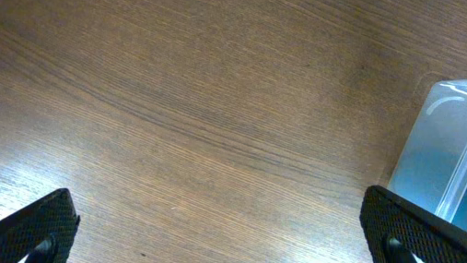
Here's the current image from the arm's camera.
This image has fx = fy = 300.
[INFO] the container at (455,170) offset from the jaw tips along pointing direction (centimeters): 10
[INFO] fingertip-to-container lateral offset (centimeters; count left as positive): -17
